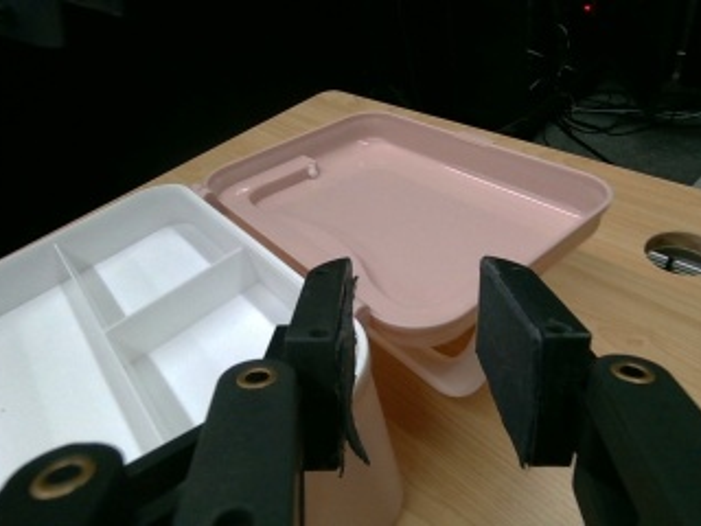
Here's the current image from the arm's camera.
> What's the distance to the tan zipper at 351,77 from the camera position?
I don't see any tan zipper in this image.
> Point to any tray.
79,329
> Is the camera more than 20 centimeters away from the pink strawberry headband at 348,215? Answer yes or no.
I can't spot any pink strawberry headband.
> Determine whether the lid at 419,209 is positioned farther from the camera than the spot at pixel 331,126. Answer yes or no.
No.
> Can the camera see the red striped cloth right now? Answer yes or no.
No.
